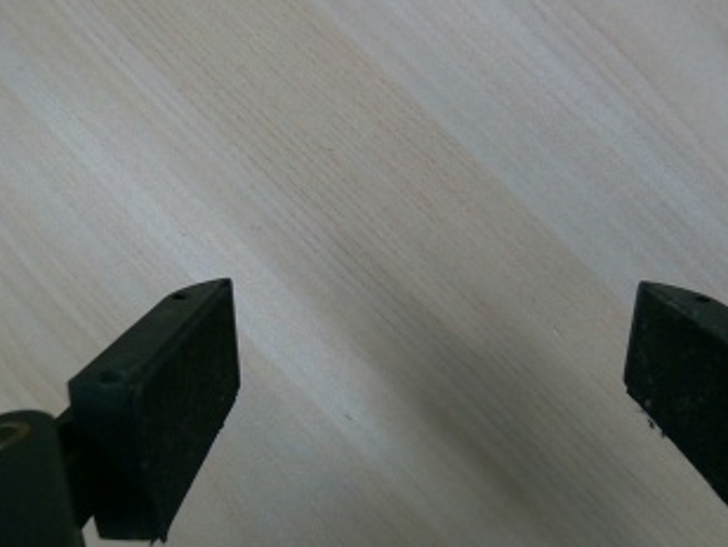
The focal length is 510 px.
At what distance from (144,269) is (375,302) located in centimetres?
6.8

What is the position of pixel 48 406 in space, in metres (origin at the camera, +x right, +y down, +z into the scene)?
(-0.093, 0.039, 0.153)

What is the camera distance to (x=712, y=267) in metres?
0.131

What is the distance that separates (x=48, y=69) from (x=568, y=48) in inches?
5.91

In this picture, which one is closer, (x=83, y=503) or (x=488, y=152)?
(x=83, y=503)

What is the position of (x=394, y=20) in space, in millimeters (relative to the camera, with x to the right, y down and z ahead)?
(9, -70, 141)

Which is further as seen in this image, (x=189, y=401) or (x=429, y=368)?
(x=429, y=368)

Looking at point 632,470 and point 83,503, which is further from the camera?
point 632,470

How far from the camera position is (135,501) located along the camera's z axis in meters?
0.069

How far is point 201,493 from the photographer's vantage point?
14.8cm

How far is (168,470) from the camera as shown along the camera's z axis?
7.3cm

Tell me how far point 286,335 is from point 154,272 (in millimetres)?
43

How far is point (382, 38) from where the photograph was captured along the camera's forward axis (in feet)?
0.466

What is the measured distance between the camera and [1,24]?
0.518 feet

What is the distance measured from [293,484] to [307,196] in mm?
81

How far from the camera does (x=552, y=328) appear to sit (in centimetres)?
13.6

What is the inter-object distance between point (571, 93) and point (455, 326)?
70 millimetres

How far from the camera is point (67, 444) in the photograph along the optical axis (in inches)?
2.66

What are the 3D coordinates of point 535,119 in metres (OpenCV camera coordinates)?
(0.047, -0.042, 0.136)

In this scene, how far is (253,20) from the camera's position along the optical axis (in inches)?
5.79

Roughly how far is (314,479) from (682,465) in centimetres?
10.0
